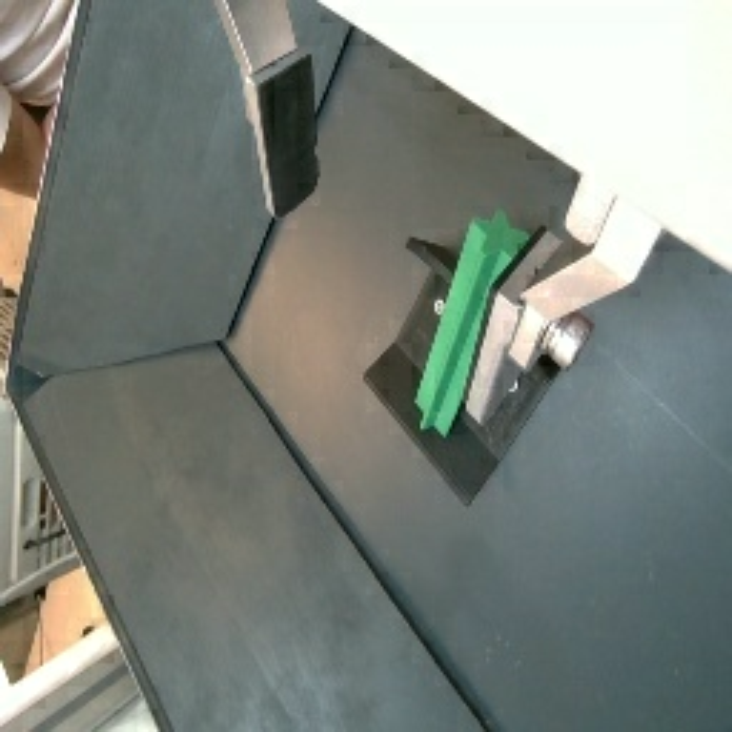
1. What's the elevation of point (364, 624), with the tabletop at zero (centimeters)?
3.2
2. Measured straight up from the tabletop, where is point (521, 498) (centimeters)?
0.0
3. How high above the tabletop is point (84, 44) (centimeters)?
14.1
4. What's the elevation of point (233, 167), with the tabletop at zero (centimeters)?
4.3
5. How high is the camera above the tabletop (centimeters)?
37.2
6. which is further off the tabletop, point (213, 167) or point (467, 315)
point (467, 315)
